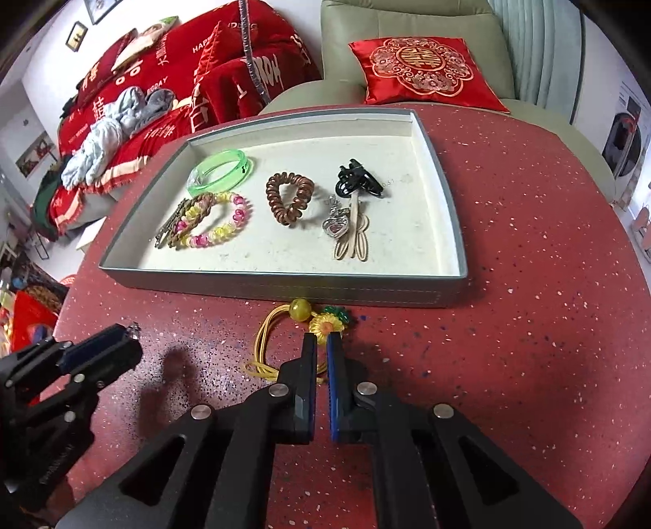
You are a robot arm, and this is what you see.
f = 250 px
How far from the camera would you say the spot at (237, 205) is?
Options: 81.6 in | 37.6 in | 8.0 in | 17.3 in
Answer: 8.0 in
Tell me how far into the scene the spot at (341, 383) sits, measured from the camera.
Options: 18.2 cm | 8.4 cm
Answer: 8.4 cm
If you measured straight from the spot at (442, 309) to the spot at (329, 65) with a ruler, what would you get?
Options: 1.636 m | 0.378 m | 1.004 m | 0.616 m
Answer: 1.004 m
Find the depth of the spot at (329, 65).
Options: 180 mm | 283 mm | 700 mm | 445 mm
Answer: 700 mm
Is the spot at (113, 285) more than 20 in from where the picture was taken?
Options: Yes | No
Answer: No
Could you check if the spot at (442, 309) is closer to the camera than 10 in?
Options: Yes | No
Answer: Yes
